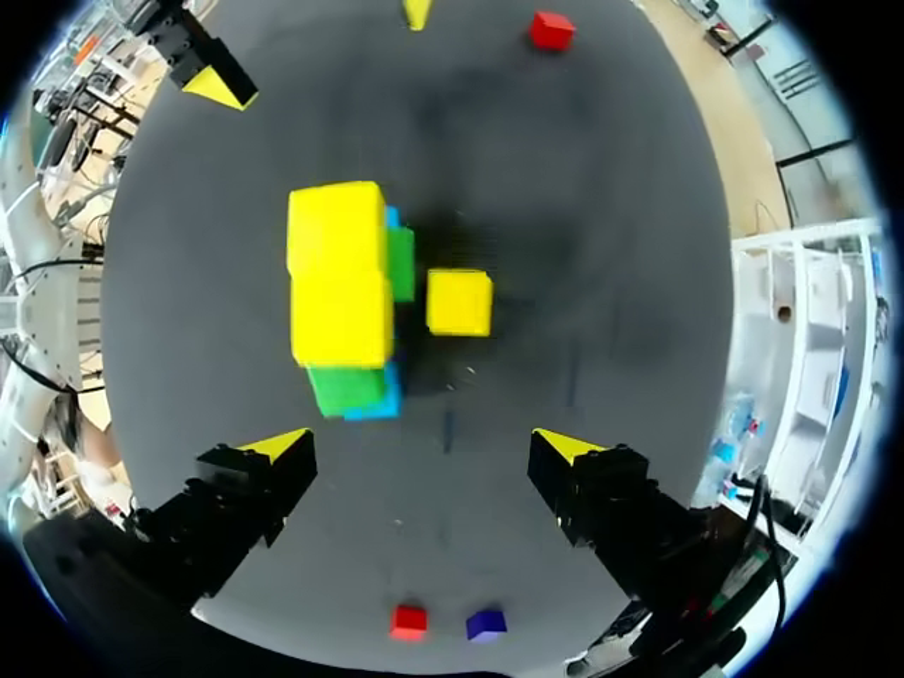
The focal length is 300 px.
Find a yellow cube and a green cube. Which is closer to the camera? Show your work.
Yellow cube: pixel (459, 295), depth ≈ 14.9 cm
Green cube: pixel (343, 389), depth ≈ 12.3 cm
Compare the depths: 12.3 < 14.9
Closer to the camera: green cube
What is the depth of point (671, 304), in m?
0.181
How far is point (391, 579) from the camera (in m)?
0.195
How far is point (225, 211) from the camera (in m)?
0.172
